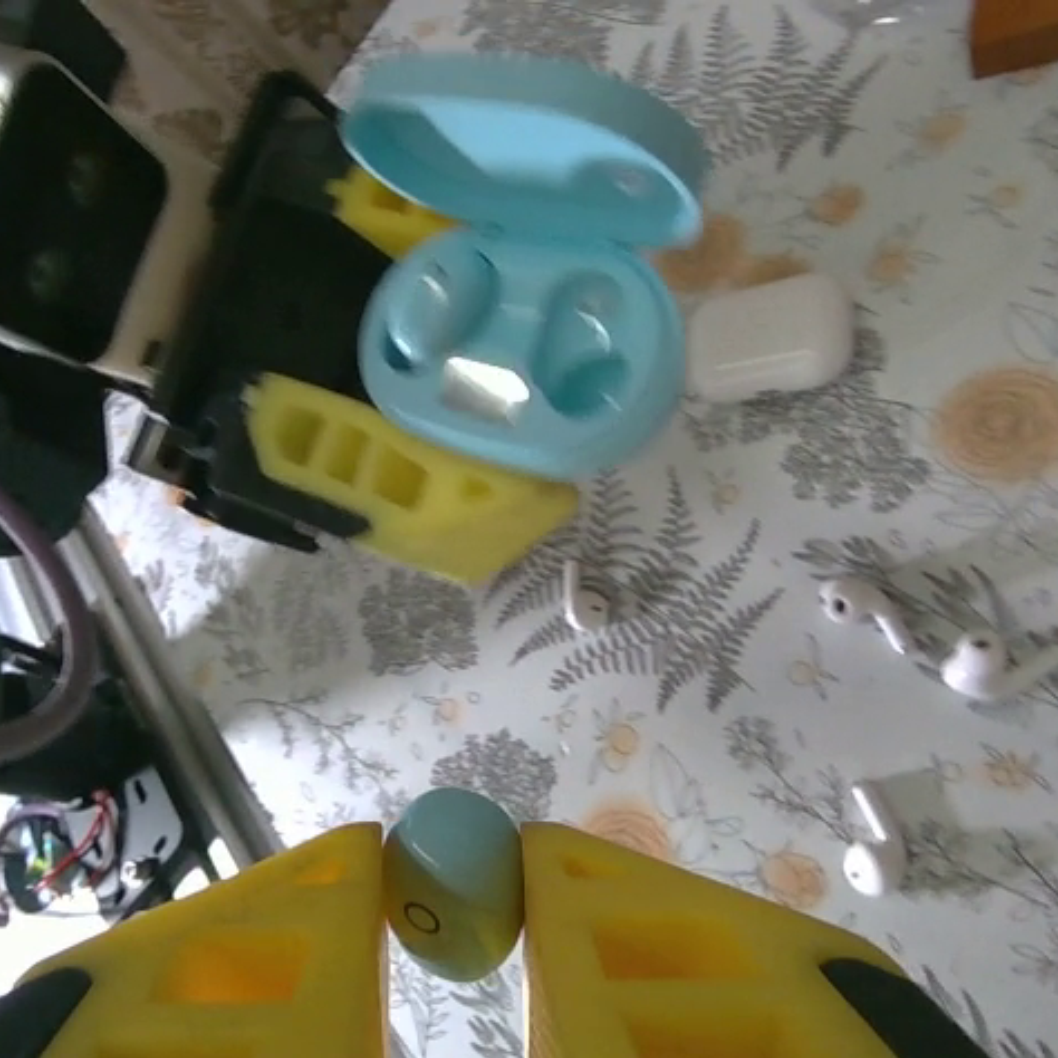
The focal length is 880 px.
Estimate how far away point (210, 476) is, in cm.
17.2
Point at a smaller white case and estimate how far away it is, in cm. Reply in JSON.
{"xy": [780, 335], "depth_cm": 31.7}
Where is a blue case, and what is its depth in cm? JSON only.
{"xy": [521, 344], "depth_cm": 14.4}
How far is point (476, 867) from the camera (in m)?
0.085
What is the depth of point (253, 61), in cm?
65.1
